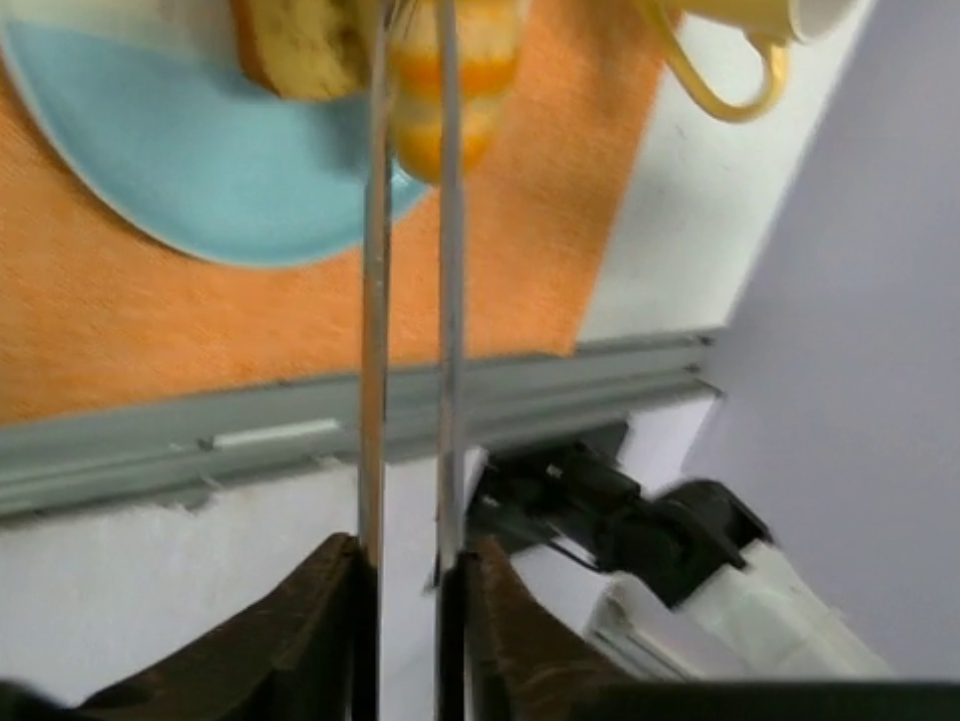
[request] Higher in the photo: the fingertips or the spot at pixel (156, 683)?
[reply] The fingertips.
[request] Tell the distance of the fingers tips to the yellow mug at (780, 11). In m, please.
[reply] 0.274
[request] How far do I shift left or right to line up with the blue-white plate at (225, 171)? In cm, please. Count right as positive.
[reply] -6.8
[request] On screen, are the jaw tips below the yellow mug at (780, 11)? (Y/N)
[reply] Y.
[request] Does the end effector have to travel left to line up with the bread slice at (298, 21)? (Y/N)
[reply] Y.
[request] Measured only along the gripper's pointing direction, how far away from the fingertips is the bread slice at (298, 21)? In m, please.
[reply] 0.163
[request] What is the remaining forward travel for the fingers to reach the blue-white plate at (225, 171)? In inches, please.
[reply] 6.4
